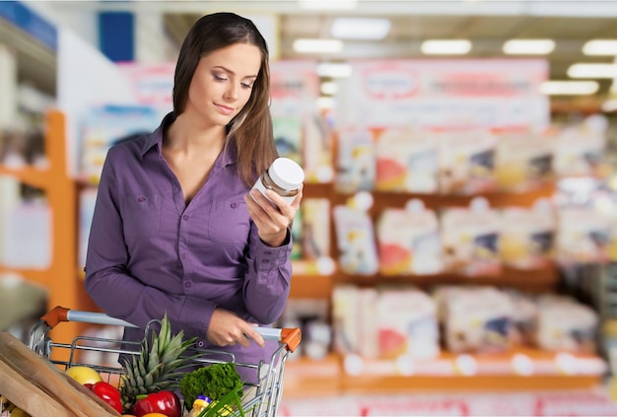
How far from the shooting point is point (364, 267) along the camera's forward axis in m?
2.99

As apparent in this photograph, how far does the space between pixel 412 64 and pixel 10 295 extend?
104 inches

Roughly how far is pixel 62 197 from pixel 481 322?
84.6 inches

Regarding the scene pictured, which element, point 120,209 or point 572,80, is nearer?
point 120,209

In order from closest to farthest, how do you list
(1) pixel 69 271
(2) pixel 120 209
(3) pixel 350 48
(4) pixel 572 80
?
(2) pixel 120 209 < (1) pixel 69 271 < (3) pixel 350 48 < (4) pixel 572 80

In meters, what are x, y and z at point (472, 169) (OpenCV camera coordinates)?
(0.82, -0.20, 2.97)

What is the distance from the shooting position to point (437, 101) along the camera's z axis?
3133 millimetres

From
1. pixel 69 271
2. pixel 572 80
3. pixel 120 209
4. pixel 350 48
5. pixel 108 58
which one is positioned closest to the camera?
pixel 120 209

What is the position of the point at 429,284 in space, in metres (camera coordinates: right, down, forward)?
(0.68, 0.43, 3.34)

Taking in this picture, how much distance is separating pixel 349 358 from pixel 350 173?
93 centimetres

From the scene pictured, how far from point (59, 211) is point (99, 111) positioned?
51 cm

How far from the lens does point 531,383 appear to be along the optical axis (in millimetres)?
3121

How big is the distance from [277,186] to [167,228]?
0.36m

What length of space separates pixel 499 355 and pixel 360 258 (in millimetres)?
861

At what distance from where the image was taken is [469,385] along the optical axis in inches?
124

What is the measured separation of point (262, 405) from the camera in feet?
3.54

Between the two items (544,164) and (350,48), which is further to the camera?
(350,48)

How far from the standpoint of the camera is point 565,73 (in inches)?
329

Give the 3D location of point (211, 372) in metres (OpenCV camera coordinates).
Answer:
(-0.18, 0.30, 1.08)

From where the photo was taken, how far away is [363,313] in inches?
119

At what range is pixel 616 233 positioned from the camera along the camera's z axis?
3076mm

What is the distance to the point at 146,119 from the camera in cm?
286
